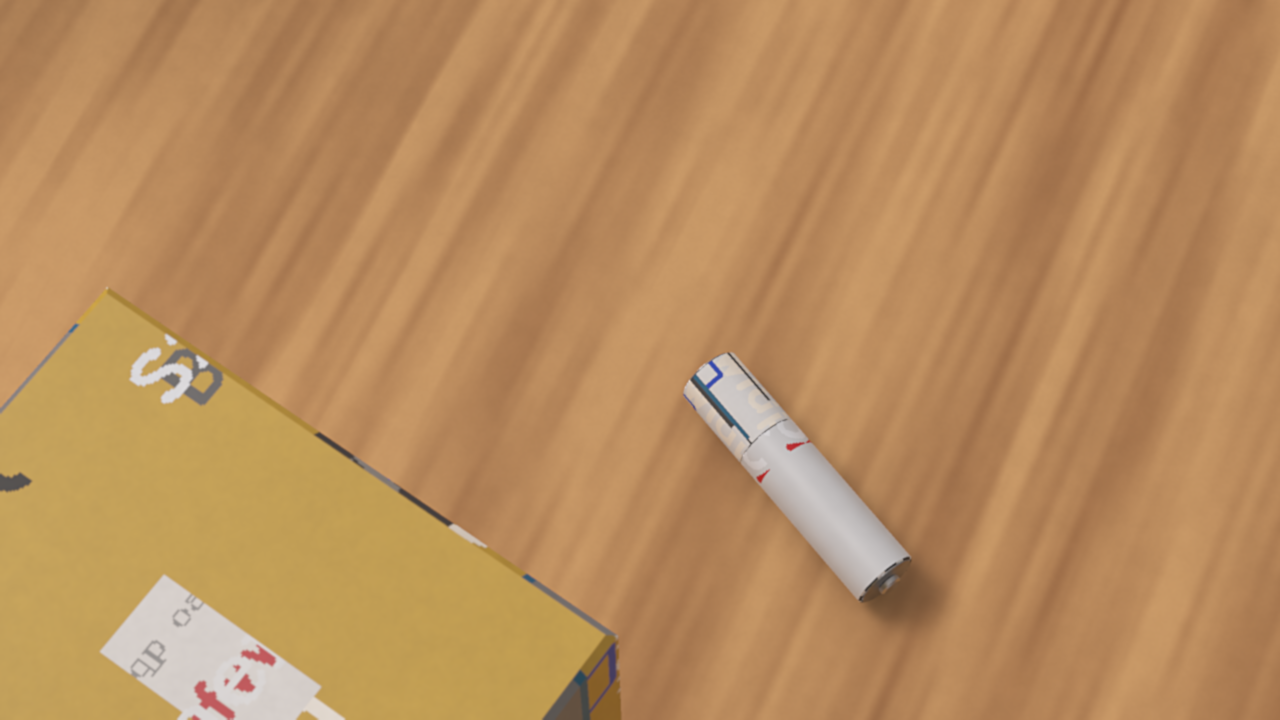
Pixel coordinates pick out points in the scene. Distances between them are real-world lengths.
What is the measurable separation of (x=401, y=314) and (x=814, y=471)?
0.073 m

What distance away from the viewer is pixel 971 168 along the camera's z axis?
44.5 cm

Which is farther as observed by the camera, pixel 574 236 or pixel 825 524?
pixel 574 236

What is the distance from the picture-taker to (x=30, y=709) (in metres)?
0.237

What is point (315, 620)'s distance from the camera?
9.47 inches

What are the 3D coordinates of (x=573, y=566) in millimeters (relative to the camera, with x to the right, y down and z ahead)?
(-10, 32, 416)

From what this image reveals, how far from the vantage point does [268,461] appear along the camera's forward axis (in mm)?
247

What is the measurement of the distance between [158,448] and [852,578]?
0.587 feet

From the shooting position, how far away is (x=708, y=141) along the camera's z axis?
0.447 metres

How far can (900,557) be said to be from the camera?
0.406 m

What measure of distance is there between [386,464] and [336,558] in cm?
18.1

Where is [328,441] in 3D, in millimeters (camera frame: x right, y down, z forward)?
(-29, 8, 248)

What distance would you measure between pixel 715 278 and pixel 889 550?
5.8cm

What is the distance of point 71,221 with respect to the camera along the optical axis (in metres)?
0.442

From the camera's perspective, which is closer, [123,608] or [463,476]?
[123,608]

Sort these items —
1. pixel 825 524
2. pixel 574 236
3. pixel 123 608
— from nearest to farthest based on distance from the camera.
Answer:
pixel 123 608, pixel 825 524, pixel 574 236

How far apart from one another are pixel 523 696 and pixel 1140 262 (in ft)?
0.738

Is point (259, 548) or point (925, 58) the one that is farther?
point (925, 58)

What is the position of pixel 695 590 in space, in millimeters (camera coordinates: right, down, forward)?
(9, 36, 415)

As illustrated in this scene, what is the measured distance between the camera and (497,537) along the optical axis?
0.418 m

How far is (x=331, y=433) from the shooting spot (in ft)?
1.397

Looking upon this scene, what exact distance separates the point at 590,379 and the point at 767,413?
3.1 centimetres

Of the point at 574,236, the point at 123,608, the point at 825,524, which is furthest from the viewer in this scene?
the point at 574,236
